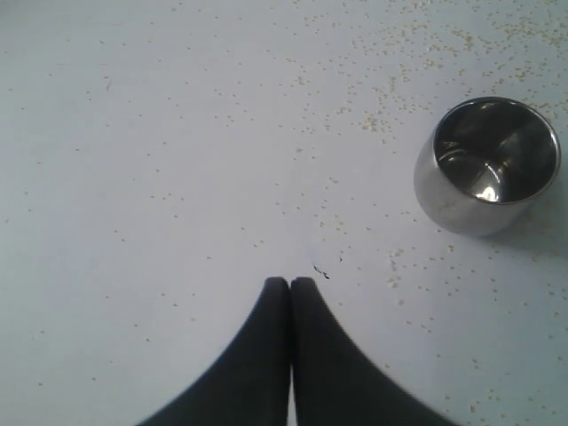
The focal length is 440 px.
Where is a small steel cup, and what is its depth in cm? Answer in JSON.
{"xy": [490, 157], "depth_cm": 30.2}
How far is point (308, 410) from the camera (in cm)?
6.5
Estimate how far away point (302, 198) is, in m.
0.332
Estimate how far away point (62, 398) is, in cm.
29.9
